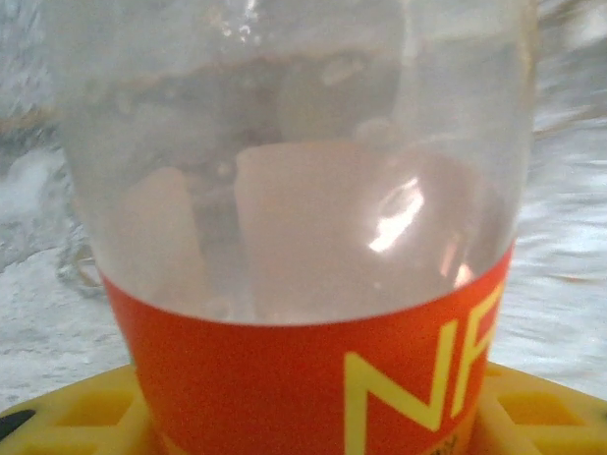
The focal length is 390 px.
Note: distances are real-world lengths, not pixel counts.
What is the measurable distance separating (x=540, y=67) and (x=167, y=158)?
14.7 cm

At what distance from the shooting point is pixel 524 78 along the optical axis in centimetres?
14.9

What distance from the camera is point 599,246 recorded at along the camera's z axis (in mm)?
180

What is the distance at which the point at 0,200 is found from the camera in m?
0.13

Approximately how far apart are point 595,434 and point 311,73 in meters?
0.12

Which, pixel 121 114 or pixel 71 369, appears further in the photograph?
pixel 71 369

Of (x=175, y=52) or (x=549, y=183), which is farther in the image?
(x=549, y=183)

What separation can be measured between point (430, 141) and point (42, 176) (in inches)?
5.58

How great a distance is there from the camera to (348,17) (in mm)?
131

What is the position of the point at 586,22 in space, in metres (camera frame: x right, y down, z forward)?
(0.110, -0.080, 0.146)

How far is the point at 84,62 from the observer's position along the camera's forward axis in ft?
0.41

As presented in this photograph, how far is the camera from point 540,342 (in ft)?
0.63

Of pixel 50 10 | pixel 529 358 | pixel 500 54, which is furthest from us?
pixel 529 358

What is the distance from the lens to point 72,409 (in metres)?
0.07

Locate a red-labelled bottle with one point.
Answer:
(307,240)

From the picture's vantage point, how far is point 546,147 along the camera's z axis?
0.16 m

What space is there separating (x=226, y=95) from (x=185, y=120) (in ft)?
0.06

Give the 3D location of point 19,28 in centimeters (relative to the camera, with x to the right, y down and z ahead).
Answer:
(-8.6, -6.0, 11.8)
